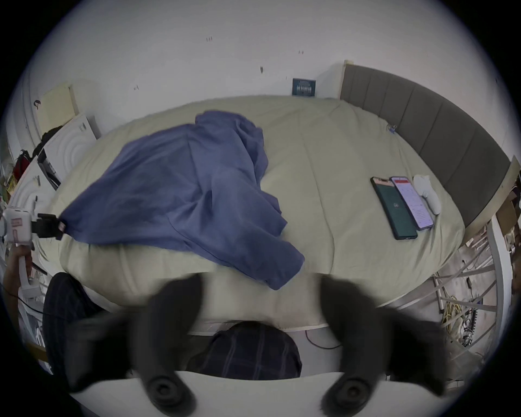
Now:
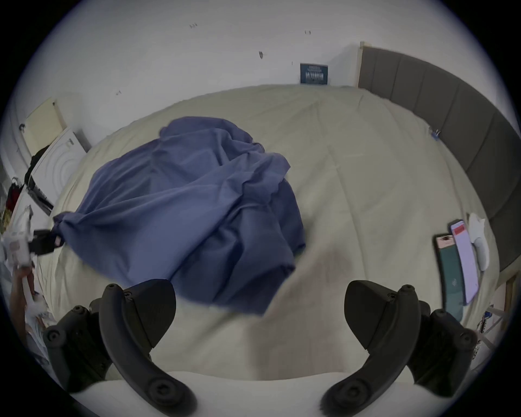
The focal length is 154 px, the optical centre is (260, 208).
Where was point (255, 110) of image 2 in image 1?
[257, 112]
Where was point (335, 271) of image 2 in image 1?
[298, 176]
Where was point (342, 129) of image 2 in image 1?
[313, 124]
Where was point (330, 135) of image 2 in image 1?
[303, 127]
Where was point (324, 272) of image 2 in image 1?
[293, 176]
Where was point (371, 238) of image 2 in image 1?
[320, 168]
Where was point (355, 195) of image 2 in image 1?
[312, 152]
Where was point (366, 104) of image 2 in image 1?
[338, 111]
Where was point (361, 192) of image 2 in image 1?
[316, 151]
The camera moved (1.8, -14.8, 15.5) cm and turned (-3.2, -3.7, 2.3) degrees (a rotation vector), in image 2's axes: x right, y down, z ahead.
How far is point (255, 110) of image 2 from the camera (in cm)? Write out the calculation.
Match in image 1: (257, 112)
Lens distortion: too large to triangulate
Depth by eye ≈ 36.9 cm
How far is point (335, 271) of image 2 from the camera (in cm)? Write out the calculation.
Match in image 1: (298, 176)
Lens distortion: too large to triangulate
Depth by eye ≈ 13.6 cm
